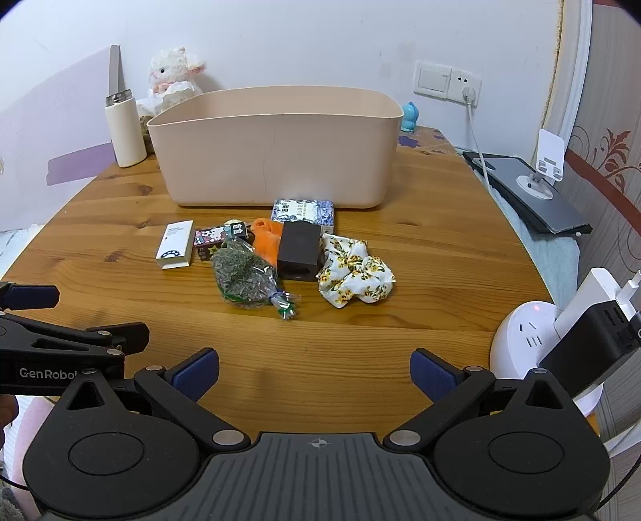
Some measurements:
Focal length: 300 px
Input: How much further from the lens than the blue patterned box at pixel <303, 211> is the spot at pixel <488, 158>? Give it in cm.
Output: approximately 31.7 cm
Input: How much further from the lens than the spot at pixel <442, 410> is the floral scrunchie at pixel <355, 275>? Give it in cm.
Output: approximately 17.1 cm
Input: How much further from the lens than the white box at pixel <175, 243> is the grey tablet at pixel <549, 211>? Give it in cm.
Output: approximately 20.3 cm
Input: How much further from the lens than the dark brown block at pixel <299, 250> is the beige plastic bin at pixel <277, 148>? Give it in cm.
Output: approximately 3.8 cm
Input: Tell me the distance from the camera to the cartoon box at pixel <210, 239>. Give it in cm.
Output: approximately 27.0 cm
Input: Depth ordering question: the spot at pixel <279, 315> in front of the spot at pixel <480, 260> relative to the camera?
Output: yes
